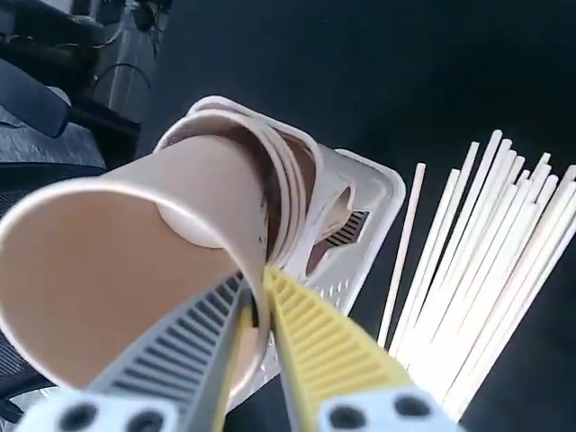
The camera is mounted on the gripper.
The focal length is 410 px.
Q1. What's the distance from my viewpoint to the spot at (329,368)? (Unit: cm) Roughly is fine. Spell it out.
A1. Nine centimetres.

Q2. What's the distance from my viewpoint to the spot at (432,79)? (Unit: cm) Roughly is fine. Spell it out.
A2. Twenty-nine centimetres.

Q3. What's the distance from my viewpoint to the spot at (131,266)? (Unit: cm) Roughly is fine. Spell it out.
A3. Seventeen centimetres.

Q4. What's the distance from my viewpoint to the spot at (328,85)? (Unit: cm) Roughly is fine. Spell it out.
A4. Thirty-three centimetres.

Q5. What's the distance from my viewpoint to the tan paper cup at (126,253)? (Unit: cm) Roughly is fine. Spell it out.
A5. Seventeen centimetres.

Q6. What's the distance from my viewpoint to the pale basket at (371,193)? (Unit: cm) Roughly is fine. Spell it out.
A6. Twenty-four centimetres.

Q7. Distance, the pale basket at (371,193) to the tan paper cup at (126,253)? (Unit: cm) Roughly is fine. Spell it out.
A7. Fourteen centimetres.

